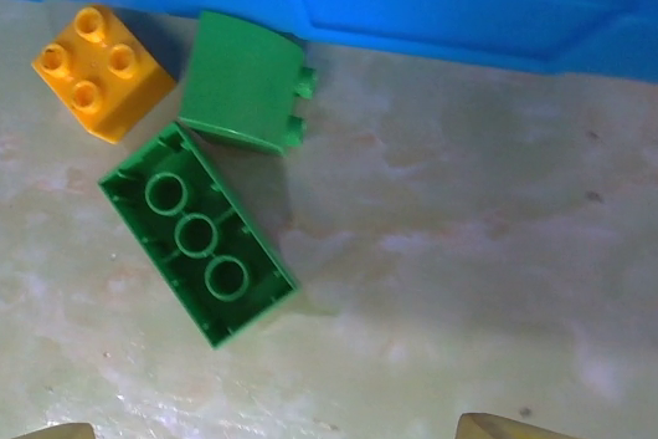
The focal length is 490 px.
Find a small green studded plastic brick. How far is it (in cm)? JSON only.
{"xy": [168, 194], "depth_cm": 15.5}
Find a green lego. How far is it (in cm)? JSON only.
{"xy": [247, 73], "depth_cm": 14.3}
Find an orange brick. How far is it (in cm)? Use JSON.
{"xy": [98, 70], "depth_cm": 15.3}
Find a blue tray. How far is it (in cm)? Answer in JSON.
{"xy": [529, 11], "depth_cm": 10.8}
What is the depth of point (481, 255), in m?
0.156
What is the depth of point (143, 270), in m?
0.173
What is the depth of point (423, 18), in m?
0.121
